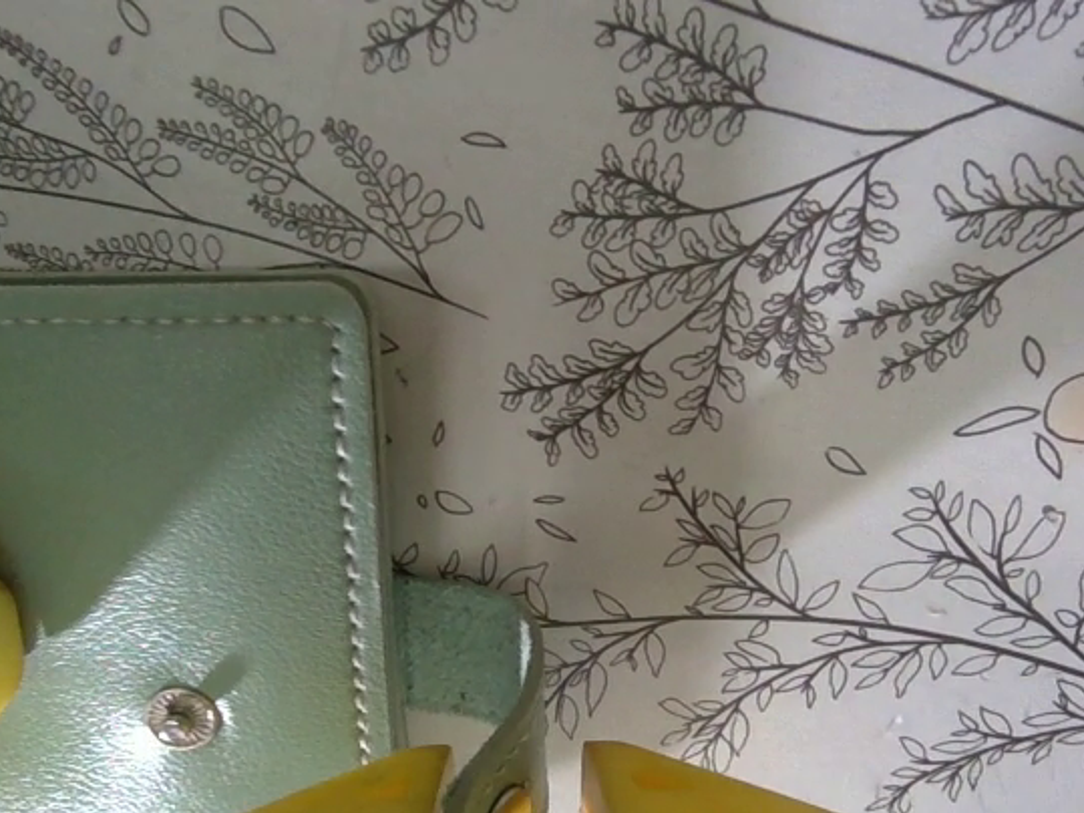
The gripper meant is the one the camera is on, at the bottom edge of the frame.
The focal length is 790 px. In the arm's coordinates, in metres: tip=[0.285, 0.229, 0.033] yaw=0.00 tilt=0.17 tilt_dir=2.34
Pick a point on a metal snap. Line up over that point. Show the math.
Metal snap: at (186, 719)
Where the gripper would land: (520, 781)
Offset right in the picture ≈ -0.047 m
Offset up in the picture ≈ 0.000 m
Picture right, in the arm's axes = (cos(yaw), sin(yaw)) = (cos(0.00), sin(0.00)) = (1.000, 0.000)
Picture up, in the arm's axes = (-sin(yaw), cos(yaw)) = (0.000, 1.000)
Move = offset right × picture right + offset up × picture up = -0.047 × (1.000, 0.000) + 0.000 × (0.000, 1.000) = (-0.047, 0.000) m
New position = tip + move = (0.285, 0.229) + (-0.047, 0.000) = (0.238, 0.229) m
Distance to move = √((-0.047)² + 0.000²) = 0.047 m
Lined up already (within 0.02 m)? 0.047 ≥ 0.02, so no
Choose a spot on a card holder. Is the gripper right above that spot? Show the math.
Card holder: at (149, 453)
Where the gripper would land: (520, 781)
Offset right in the picture ≈ -0.045 m
Offset up in the picture ≈ 0.038 m
Picture right, in the arm's axes = (cos(yaw), sin(yaw)) = (cos(0.00), sin(0.00)) = (1.000, 0.000)
Picture up, in the arm's axes = (-sin(yaw), cos(yaw)) = (0.000, 1.000)
Move = offset right × picture right + offset up × picture up = -0.045 × (1.000, 0.000) + 0.038 × (0.000, 1.000) = (-0.045, 0.038) m
New position = tip + move = (0.285, 0.229) + (-0.045, 0.038) = (0.240, 0.267) m
Distance to move = √((-0.045)² + 0.038²) = 0.059 m
Lined up (within 0.02 m)? 0.059 ≥ 0.02, so no
